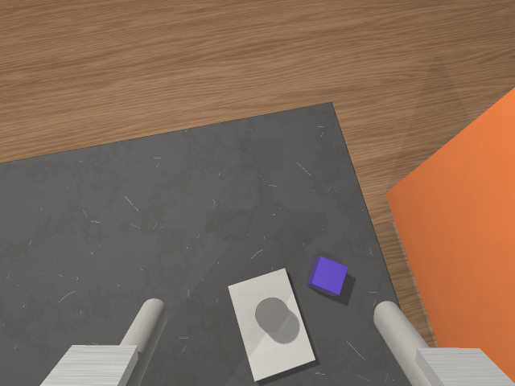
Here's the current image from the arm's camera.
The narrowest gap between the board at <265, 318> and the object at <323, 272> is 2.0 centimetres.
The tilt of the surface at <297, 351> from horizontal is 0°.
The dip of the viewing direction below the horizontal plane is 72°.
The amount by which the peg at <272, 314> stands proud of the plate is 3.3 centimetres.
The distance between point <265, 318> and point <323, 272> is 8.2 centimetres.
